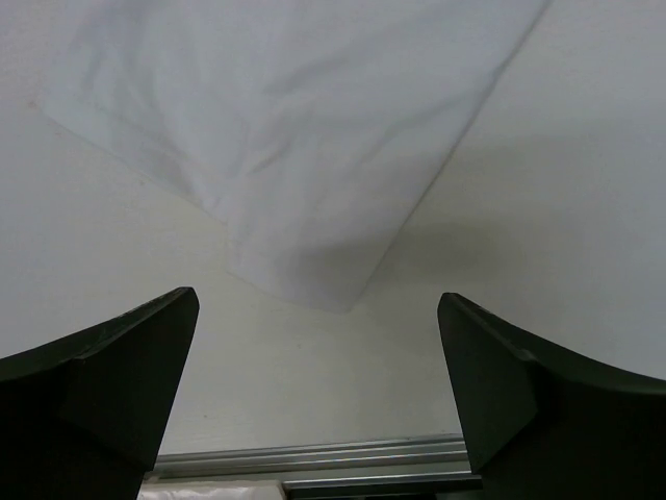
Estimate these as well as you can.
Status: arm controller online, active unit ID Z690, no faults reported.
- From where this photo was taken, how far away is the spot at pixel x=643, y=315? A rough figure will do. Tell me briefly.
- Estimated at 25 cm.
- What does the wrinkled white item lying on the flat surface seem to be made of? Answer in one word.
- Fabric
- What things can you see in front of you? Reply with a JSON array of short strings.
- ["white cloth", "white surface", "metal strip", "two dark gripper fingers"]
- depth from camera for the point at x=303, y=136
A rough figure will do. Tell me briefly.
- Looks like 24 cm.
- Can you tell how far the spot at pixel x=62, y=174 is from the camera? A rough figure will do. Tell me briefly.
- 27 cm.
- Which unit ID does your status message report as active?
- Unit ID Z690
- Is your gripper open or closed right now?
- Your message asks about my gripper, and it is open.
